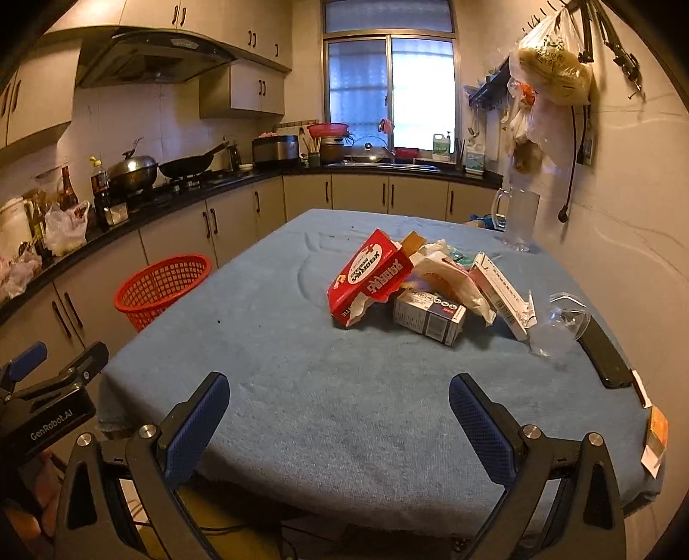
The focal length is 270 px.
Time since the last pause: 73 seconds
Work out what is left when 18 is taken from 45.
27
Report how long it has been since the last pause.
73 seconds
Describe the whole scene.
A table covered with a blue cloth stands in a kitchen, with a red carton, other small boxes and some crumpled packaging on it. Behind it are pale cabinets, a dark countertop with a stove and pans, and a window. Two dark gripper jaws reach in from the bottom of the view.
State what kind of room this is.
It is a kitchen.
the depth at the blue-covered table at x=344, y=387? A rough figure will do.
22 cm
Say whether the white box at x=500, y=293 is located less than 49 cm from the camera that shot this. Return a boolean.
true
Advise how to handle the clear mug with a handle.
Grip it gently and keep it upright.
